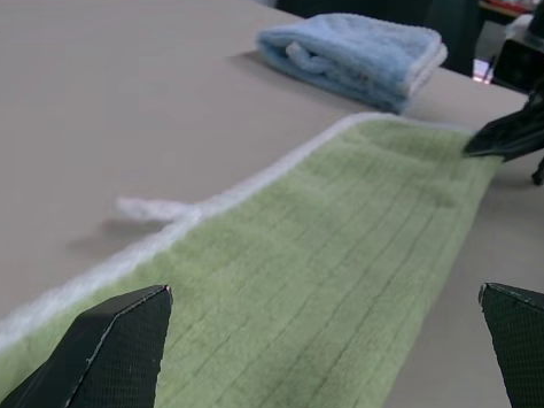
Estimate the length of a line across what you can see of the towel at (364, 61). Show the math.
Physical size ≈ 16.5 cm
Edge pixels: (257, 42), (430, 74)
Size in the image = √((430 − 257)² + (74 − 42)²) = 176 px
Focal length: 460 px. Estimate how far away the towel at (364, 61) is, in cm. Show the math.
Depth = focal length × physical size ÷ size in the image = 460 × 16.5 ÷ 176 = 43.1 cm
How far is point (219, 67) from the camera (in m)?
0.411
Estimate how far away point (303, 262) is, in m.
0.204
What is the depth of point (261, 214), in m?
0.226
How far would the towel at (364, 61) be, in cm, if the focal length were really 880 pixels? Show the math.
Depth = focal length × physical size ÷ size in the image = 880 × 16.5 ÷ 176 = 82.5 cm
